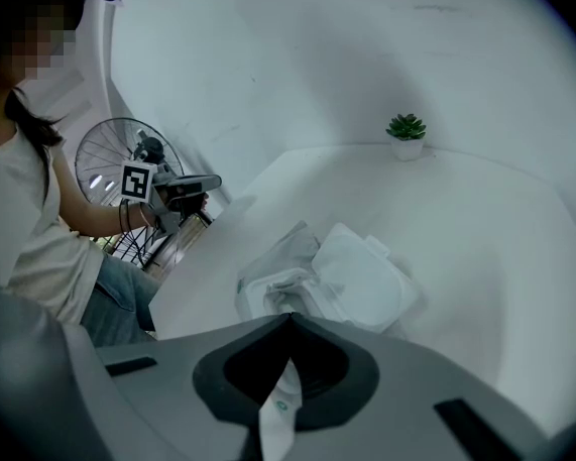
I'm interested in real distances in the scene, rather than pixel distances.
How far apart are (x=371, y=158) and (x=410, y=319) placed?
0.307 m

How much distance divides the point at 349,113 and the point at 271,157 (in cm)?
33.1

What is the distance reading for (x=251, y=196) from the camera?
363 millimetres

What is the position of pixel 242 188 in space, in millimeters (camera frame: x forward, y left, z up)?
(858, 263, 247)

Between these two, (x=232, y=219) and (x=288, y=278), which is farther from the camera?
(x=232, y=219)

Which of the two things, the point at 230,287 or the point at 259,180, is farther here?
the point at 259,180

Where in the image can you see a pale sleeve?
(20,240)

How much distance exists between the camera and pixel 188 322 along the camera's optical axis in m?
0.189

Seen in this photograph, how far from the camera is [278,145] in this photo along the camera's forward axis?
1.641ft

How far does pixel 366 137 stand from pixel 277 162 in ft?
0.846

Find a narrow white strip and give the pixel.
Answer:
(277, 407)

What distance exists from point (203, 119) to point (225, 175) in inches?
13.18

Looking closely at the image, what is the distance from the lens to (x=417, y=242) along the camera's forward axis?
0.478 ft

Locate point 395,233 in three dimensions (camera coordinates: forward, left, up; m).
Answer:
(0.165, -0.133, -0.002)

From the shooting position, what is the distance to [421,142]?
0.677ft

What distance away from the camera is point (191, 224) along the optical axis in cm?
206.5

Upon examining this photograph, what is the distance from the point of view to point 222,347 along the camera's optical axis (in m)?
0.058

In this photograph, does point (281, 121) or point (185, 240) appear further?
point (185, 240)

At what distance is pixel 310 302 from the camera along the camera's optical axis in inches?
4.75
